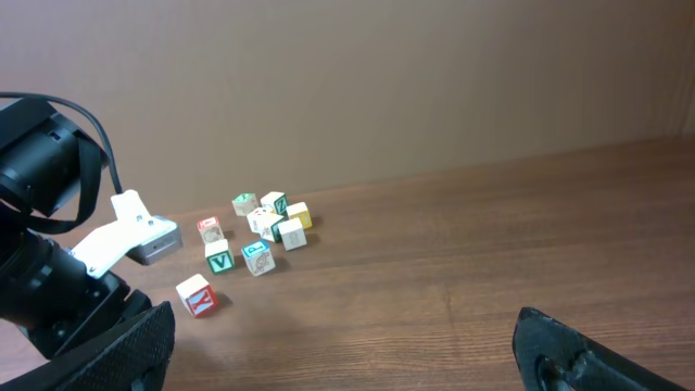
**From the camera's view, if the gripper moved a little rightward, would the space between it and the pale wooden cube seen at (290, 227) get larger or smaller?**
Larger.

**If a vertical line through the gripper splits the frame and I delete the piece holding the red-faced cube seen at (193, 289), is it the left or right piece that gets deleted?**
Left.

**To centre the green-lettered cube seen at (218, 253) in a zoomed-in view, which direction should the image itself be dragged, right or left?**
Right.

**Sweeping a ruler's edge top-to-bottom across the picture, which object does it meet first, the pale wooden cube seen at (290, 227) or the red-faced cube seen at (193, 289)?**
The pale wooden cube.

